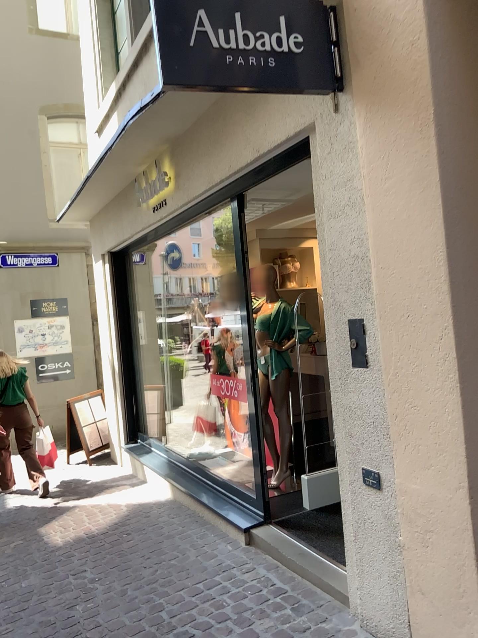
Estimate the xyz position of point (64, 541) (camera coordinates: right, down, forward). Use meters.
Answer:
(-1.29, 1.65, 3.92)

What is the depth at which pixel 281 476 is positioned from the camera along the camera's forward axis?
4.16 metres

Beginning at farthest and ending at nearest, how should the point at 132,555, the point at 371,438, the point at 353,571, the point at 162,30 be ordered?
1. the point at 132,555
2. the point at 353,571
3. the point at 371,438
4. the point at 162,30

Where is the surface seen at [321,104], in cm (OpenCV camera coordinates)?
(35, -93, 232)

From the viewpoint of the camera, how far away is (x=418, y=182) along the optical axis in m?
1.82

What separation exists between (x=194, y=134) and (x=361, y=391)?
2.22 m

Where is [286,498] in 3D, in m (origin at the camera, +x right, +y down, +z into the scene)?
(0.33, 1.29, 3.79)

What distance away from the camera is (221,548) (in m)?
3.41

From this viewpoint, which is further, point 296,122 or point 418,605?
point 296,122

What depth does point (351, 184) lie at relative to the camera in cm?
219

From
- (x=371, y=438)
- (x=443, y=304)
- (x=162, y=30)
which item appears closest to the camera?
(x=443, y=304)

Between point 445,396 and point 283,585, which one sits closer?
point 445,396

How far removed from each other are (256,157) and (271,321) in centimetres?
150

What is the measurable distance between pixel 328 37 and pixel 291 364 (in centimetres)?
249

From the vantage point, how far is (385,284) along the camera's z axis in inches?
79.6

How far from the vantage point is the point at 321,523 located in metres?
3.39

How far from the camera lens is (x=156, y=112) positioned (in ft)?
10.6

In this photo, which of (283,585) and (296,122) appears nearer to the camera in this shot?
(296,122)

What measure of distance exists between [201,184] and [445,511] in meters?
2.54

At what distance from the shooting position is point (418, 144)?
5.92 ft

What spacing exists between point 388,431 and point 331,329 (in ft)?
1.73

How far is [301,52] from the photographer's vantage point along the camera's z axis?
2.12 m

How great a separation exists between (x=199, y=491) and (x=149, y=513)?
454mm
